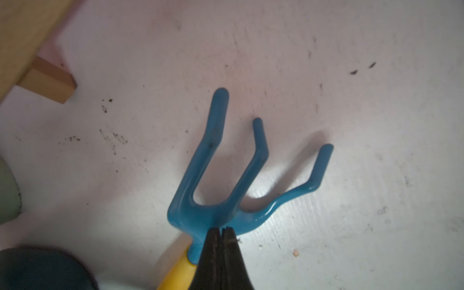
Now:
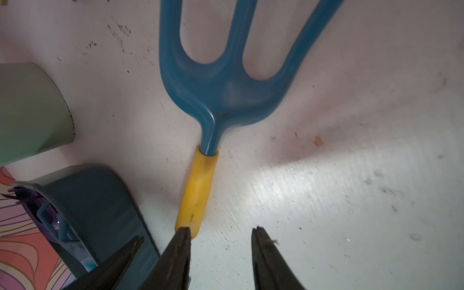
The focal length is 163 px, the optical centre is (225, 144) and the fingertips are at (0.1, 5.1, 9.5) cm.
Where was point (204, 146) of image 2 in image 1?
[191, 255]
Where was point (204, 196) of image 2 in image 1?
out of view
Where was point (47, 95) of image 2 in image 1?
out of view
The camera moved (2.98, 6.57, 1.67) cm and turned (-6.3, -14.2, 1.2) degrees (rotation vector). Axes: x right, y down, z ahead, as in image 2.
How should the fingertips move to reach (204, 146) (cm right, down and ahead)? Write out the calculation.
Same point in image 1: (191, 255)
Lens distortion: small, but non-square pixels can throw off triangulation
Estimated depth ≈ 11.6 cm
Right of the camera = (x - centre x) × depth / focal length = (204 - 225) × 11.6 / 163 = -1.5 cm
Down from the camera = (y - centre y) × depth / focal length = (146 - 144) × 11.6 / 163 = 0.1 cm
Offset = (right, down, depth) - fingertips = (-1.5, 0.1, 11.6) - (0.1, 5.1, 9.5) = (-1.6, -5.0, 2.1) cm
Between the fingers? no
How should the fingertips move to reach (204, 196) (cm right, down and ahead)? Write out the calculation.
Same point in image 1: out of view, so can't triangulate
Estimated depth ≈ 13.9 cm
Right of the camera ≈ -1.7 cm
Down from the camera ≈ 4.1 cm
Offset = (right, down, depth) - fingertips = (-1.7, 4.1, 13.9) - (0.1, 5.1, 9.5) = (-1.8, -1.0, 4.4) cm
Between the fingers? no
